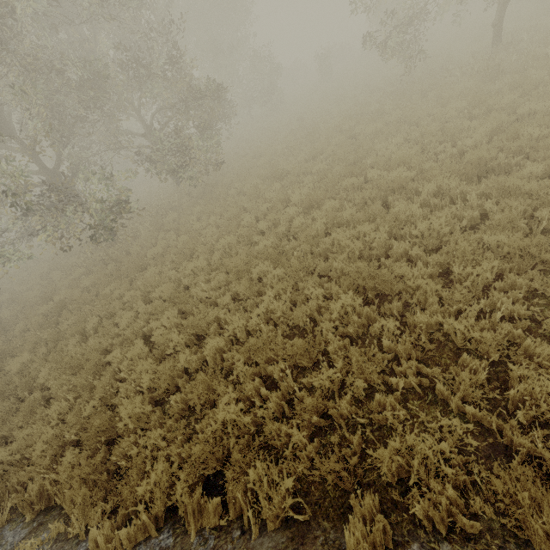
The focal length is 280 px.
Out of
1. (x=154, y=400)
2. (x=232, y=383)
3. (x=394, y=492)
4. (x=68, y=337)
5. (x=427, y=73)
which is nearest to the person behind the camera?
(x=394, y=492)

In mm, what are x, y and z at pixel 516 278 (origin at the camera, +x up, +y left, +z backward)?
(-47, -3729, -4254)

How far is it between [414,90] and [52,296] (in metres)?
19.0

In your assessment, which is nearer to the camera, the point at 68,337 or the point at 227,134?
the point at 68,337

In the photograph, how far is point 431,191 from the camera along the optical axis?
6734 millimetres

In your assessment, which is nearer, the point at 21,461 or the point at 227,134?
the point at 21,461

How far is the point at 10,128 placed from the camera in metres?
12.3

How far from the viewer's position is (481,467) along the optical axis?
2836mm

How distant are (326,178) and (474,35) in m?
15.8

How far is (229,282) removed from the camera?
25.4 ft

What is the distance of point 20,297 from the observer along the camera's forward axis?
15016mm

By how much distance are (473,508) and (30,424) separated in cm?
903

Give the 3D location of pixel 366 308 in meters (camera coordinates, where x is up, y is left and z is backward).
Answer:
(-0.60, -1.61, -4.84)

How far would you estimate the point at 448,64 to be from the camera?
576 inches

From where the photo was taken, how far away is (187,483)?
12.1 feet

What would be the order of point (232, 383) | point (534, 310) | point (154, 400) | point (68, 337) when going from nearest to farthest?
point (534, 310) < point (232, 383) < point (154, 400) < point (68, 337)

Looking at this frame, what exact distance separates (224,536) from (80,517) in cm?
217

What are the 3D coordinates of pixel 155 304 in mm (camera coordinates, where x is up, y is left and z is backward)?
(-823, 3304, -7633)

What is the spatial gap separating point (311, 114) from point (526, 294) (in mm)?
19270

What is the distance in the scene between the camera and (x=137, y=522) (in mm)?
3611

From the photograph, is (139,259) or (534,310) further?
(139,259)
